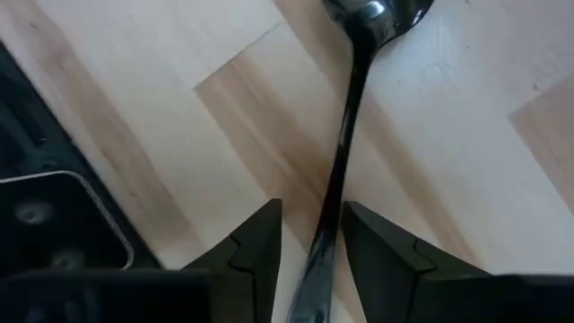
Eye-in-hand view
Question: Give me the in-plane correction for aiming the gripper at the spoon. Give it in cm. Answer in a sentence.
Answer: You point straight at the spoon after moving 2 cm to the right and 7 cm up.

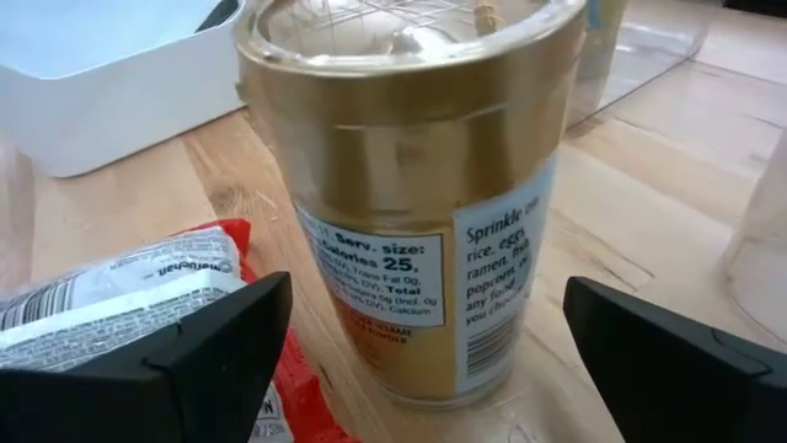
Question: Give me the in-plane correction for aiming the gripper at the gold can at [406, 92]. Give it in cm. Answer in a sentence.
Answer: You point straight at the gold can at [406, 92] after moving 1 cm to the left and 5 cm up.

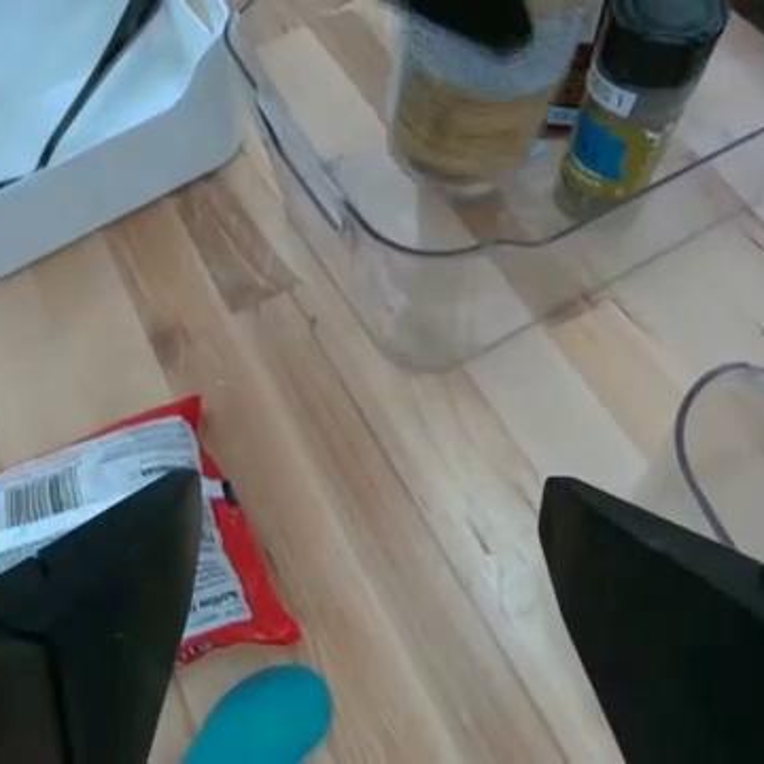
Question: Give me the in-plane correction for aiming the gripper at the dark-capped spice bottle at [661, 32]. Give it in cm. Answer in a sentence.
Answer: You point straight at the dark-capped spice bottle at [661, 32] after moving 12 cm to the right and 9 cm up.

